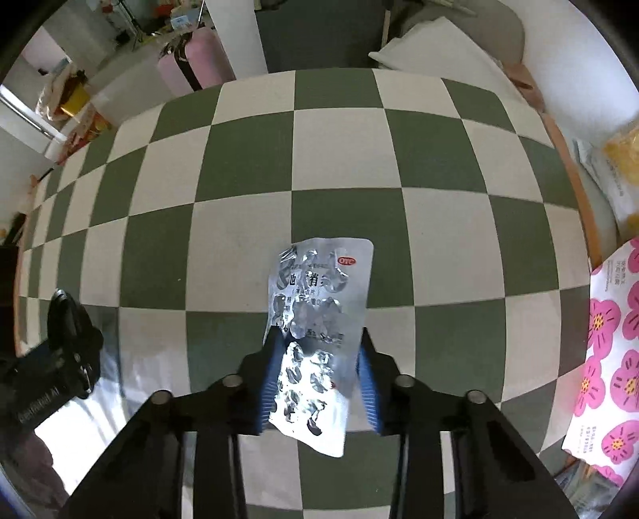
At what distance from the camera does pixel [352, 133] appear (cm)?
14.7 cm
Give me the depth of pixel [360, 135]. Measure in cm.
14.6 cm
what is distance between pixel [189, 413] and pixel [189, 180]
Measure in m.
0.150 m
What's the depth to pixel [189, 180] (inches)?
5.8 in
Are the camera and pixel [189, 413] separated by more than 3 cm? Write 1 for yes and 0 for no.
1
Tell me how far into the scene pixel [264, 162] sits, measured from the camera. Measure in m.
0.147 m
